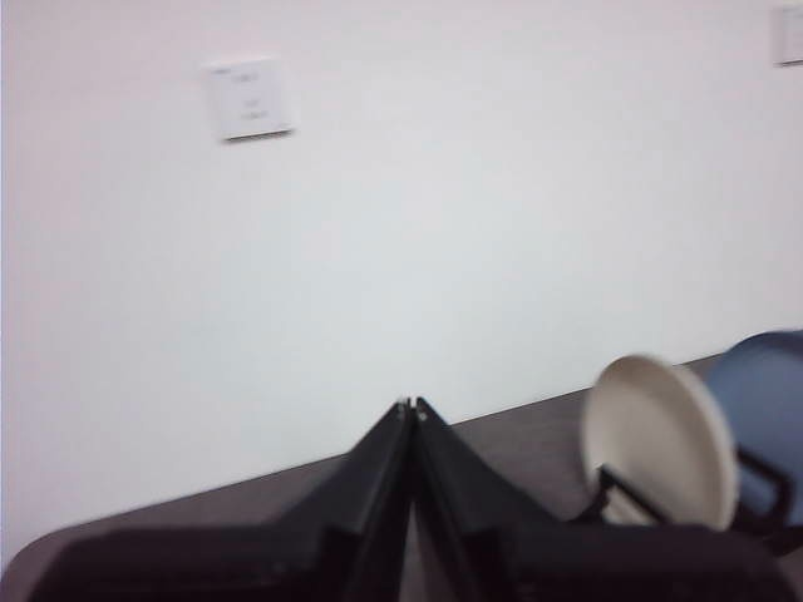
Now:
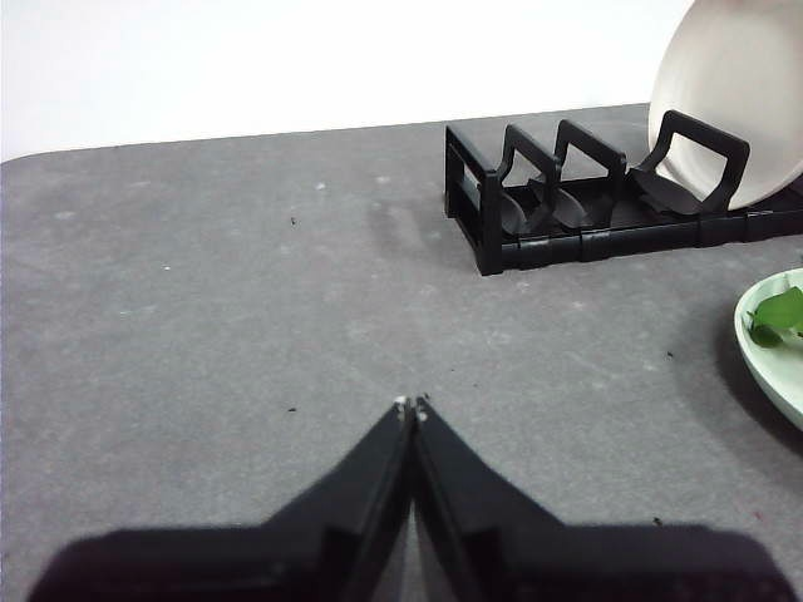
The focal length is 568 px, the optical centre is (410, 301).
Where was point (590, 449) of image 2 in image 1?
out of view
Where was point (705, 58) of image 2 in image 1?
[618, 417]
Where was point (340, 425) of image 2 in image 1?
out of view
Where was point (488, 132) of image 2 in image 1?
hidden
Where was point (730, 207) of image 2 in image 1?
hidden
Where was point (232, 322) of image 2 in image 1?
out of view
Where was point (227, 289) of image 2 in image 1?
out of view
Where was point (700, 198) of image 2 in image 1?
hidden
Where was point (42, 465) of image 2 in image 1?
out of view
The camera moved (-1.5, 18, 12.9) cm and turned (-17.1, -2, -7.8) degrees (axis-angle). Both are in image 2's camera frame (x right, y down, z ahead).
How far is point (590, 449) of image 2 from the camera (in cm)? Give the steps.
Match in image 1: out of view, so can't triangulate
Depth: about 27.9 cm
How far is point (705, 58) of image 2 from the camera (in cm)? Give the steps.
Match in image 1: (618, 417)
Lens distortion: small
With the camera's turn undone = (618, 417) rotated by (17.1, 2, 7.8) degrees = (630, 275)
Disparity in y = 275 - 58 = 217 px
Pixels from centre = 275 - 301 = -26 px
Depth = (focal length * move down - pixels from centre * move ahead) / disparity = (568 * 18 - (-26) * 12.9) / 217 = (10224 - (-335.4)) / 217 = 10559.4 / 217 = 48.7 cm
